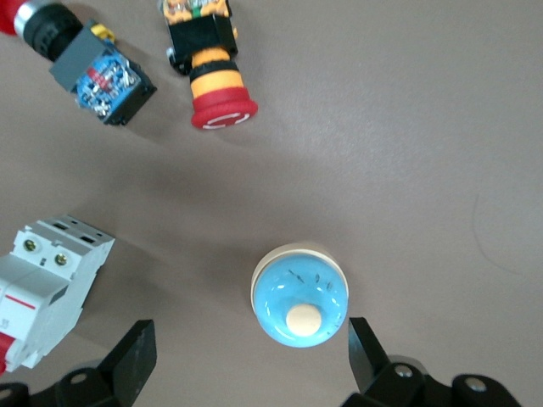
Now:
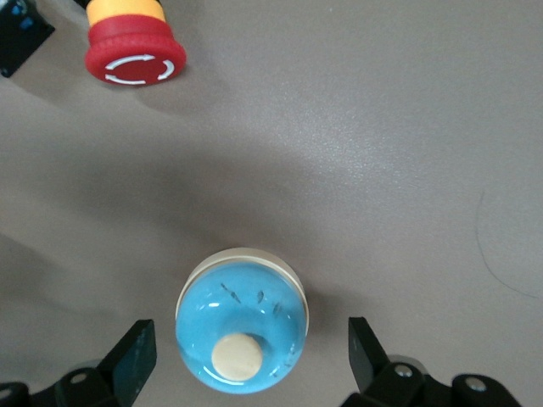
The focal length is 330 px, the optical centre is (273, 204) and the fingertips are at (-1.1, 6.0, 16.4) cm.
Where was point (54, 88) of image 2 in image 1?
[156, 131]
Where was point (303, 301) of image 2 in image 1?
[344, 280]
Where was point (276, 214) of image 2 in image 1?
[321, 217]
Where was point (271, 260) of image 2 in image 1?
[319, 252]
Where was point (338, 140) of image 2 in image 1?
[366, 161]
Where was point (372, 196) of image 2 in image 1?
[393, 201]
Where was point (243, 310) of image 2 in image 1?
[306, 288]
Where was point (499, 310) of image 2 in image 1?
[491, 284]
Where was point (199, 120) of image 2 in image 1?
[264, 150]
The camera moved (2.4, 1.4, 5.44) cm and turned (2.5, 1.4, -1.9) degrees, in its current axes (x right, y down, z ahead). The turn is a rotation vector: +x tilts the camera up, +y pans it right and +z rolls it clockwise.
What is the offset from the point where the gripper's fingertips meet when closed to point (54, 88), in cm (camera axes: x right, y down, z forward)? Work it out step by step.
In image 1: (156, 131)
Lens distortion: small
With the camera's turn undone = (156, 131) rotated by (-2.5, -1.4, 1.9) degrees = (150, 141)
Shift in x = 150 - 54 = 96 px
Pixels from centre = 150 - 273 = -123 px
Depth = (focal length * move right - pixels from centre * move ahead) / shift = (330 * 2.4 - (-123) * 5.44) / 96 = (792 - (-669.12)) / 96 = 1461.12 / 96 = 15.2 cm
Right of the camera = (x - centre x) * depth / focal length = (54 - 273) * 15.2 / 330 = -10.1 cm
Down from the camera = (y - centre y) * depth / focal length = (88 - 204) * 15.2 / 330 = -5.3 cm
From the fingertips = (right, down, depth) - fingertips = (-10.1, -5.3, 15.2) - (-1.1, 6.0, 16.4) = (-9.0, -11.3, -1.2) cm
Is that point where the fingertips would close? no
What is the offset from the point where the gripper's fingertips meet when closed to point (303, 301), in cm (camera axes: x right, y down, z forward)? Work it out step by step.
In image 1: (344, 280)
Lens distortion: small
With the camera's turn undone = (344, 280) rotated by (-2.5, -1.4, 1.9) degrees = (334, 297)
Shift in x = 334 - 303 = 31 px
Pixels from centre = 334 - 273 = 61 px
Depth = (focal length * move right - pixels from centre * move ahead) / shift = (330 * 2.4 - 61 * 5.44) / 31 = (792 - 331.84) / 31 = 460.16 / 31 = 14.8 cm
Right of the camera = (x - centre x) * depth / focal length = (303 - 273) * 14.8 / 330 = 1.3 cm
Down from the camera = (y - centre y) * depth / focal length = (301 - 204) * 14.8 / 330 = 4.4 cm
From the fingertips = (right, down, depth) - fingertips = (1.3, 4.4, 14.8) - (-1.1, 6.0, 16.4) = (2.4, -1.6, -1.6) cm
Is that point where the fingertips would close? maybe
